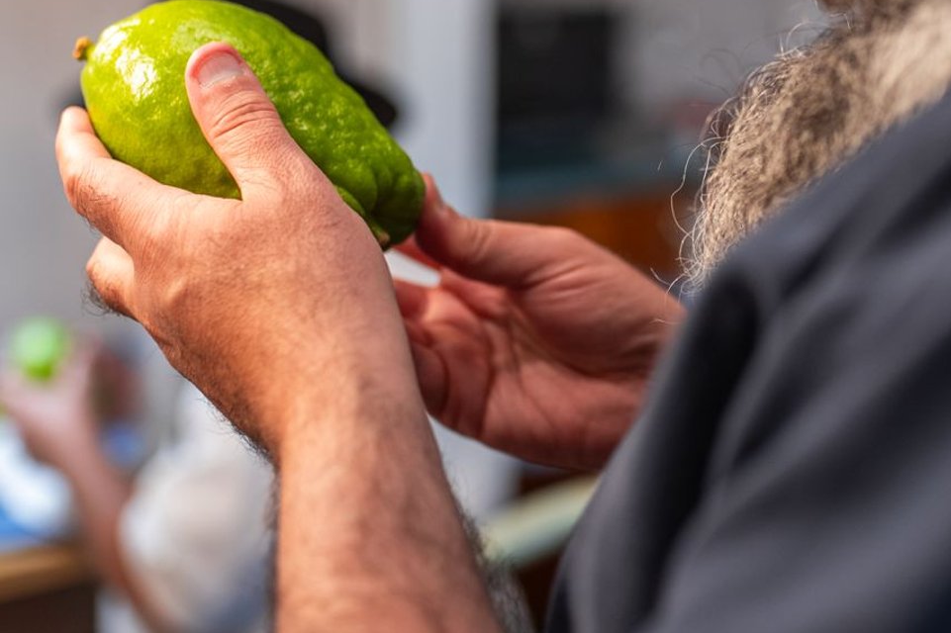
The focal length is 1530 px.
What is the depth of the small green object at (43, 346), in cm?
236.9
